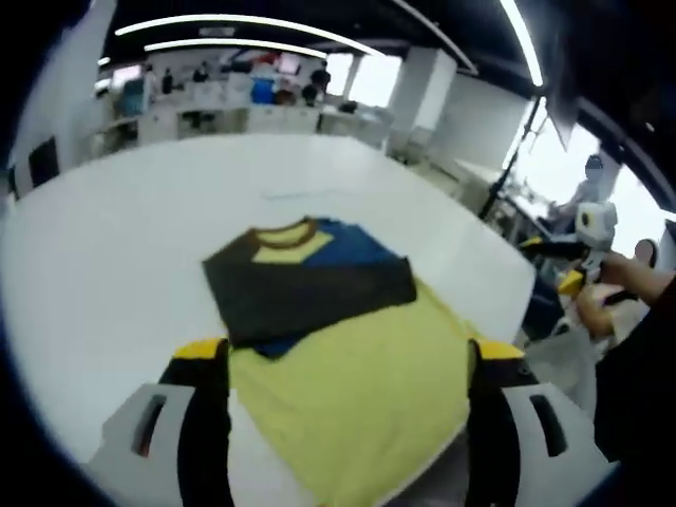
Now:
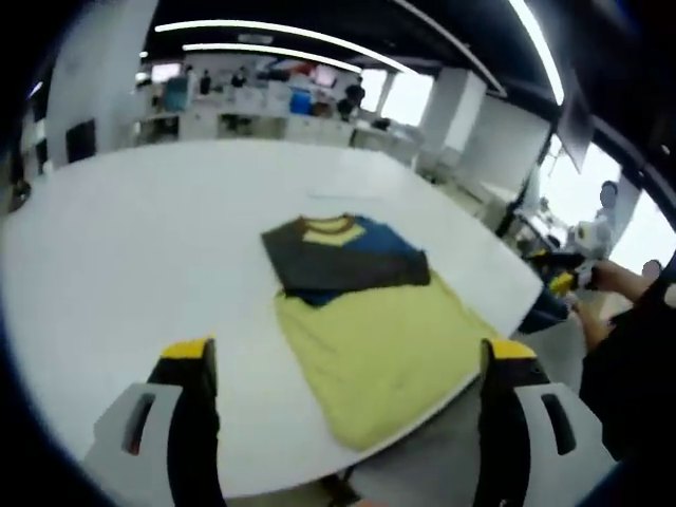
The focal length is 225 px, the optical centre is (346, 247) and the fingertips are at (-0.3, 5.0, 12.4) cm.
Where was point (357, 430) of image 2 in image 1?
[343, 498]
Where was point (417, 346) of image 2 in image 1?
[407, 388]
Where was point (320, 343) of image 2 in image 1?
[284, 404]
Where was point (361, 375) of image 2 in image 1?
[340, 438]
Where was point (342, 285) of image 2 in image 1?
[304, 323]
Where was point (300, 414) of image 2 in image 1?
[267, 486]
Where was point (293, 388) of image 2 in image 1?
[256, 458]
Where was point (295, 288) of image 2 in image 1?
[243, 339]
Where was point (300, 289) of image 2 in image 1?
[250, 340]
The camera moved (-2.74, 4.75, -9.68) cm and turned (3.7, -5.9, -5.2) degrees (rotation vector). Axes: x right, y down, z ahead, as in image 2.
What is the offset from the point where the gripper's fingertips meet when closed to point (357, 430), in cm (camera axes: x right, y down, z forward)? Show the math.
Same point in image 1: (343, 498)
Lens distortion: too large to triangulate
Depth by eye ≈ 19.3 cm
Right of the camera ≈ 1.3 cm
Down from the camera ≈ 20.8 cm
Offset = (right, down, depth) - fingertips = (1.3, 20.8, 19.3) - (-0.3, 5.0, 12.4) = (1.6, 15.8, 6.9) cm
If I closed now, would that point be between the fingertips? no
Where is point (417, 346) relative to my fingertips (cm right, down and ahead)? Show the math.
Same point in image 1: (407, 388)
Lens distortion: too large to triangulate
Depth by eye ≈ 31.4 cm
Right of the camera ≈ 11.1 cm
Down from the camera ≈ 15.5 cm
Offset = (right, down, depth) - fingertips = (11.1, 15.5, 31.4) - (-0.3, 5.0, 12.4) = (11.4, 10.5, 19.0) cm
If I closed now, would that point be between the fingertips? no
